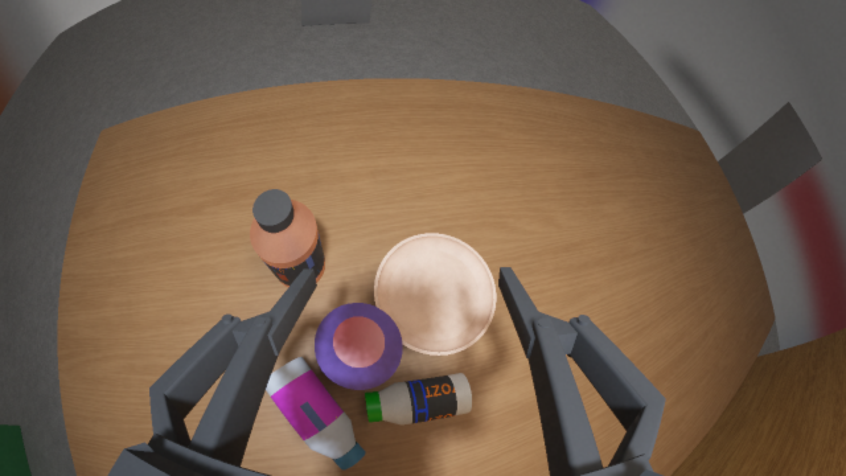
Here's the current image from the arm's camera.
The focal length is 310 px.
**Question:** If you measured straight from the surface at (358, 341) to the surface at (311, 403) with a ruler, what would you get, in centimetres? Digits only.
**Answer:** 11.7

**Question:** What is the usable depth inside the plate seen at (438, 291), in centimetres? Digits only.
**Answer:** 1.2

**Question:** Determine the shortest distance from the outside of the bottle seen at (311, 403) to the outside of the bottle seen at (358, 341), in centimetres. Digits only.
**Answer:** 1.6

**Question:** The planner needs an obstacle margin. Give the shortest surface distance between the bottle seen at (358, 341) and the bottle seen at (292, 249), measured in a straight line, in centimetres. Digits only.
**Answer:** 5.2

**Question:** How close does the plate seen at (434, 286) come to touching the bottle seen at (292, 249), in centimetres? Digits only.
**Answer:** 5.6

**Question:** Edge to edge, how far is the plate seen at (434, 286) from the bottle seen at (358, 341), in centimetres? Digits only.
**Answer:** 0.4

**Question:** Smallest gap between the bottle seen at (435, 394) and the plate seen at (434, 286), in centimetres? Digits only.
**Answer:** 2.1

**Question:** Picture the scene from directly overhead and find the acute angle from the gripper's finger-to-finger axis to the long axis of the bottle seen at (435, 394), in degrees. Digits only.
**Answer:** 7

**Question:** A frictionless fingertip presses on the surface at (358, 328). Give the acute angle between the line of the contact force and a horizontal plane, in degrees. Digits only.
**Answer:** 90

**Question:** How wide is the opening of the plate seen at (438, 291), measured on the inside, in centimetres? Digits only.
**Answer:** 12.9

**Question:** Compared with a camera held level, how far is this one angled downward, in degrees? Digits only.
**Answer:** 63

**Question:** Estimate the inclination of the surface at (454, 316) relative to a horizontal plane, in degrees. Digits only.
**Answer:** 0

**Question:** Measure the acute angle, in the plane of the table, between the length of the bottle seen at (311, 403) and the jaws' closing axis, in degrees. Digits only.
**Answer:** 51

